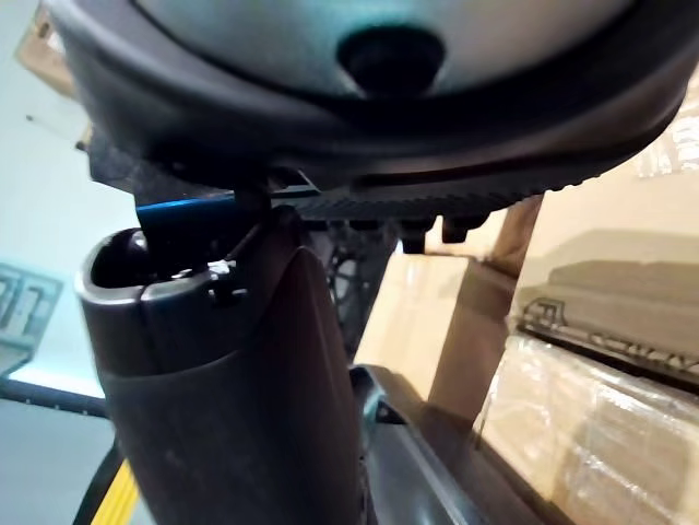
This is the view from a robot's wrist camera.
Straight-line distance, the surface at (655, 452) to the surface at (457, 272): 133 mm.
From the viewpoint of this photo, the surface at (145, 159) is 57 mm away.
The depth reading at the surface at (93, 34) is 41 mm.
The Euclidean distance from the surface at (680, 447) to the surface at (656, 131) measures 109 mm.
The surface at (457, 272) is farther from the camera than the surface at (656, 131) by 167 mm.
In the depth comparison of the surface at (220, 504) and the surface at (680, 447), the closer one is the surface at (220, 504).
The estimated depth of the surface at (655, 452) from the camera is 111 mm.
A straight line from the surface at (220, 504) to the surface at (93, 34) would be 78 mm long.
